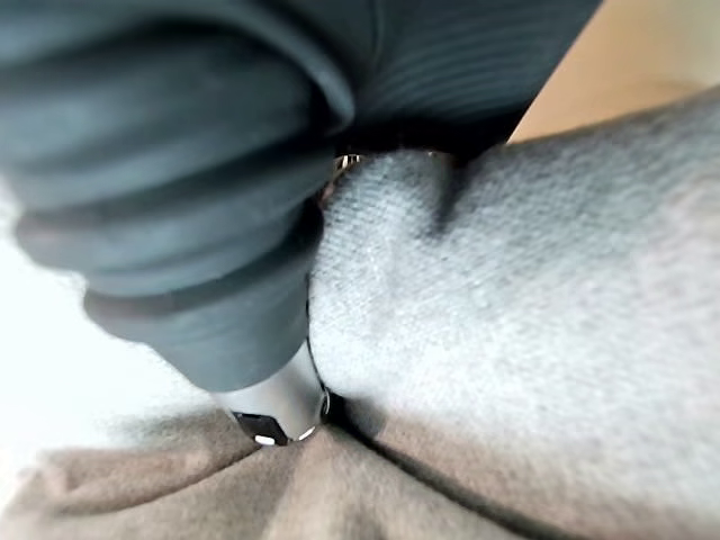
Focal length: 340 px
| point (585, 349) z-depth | 53 mm |
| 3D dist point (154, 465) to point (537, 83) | 129 mm |
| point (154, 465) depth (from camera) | 92 mm |
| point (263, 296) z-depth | 62 mm |
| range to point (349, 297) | 69 mm |
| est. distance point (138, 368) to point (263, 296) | 46 mm |
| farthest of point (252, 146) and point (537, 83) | point (537, 83) |
